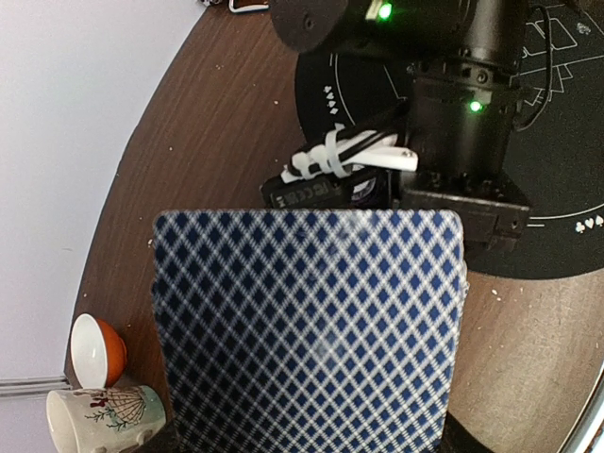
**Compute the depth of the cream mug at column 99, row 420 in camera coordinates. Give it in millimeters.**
251 mm

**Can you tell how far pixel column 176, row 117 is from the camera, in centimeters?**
43.4 cm

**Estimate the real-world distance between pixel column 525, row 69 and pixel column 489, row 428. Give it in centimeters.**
33.9 cm

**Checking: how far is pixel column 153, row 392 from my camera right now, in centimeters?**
35.3 cm

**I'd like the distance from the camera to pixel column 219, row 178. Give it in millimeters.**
368 mm

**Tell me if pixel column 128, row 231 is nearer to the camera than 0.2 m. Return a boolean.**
False

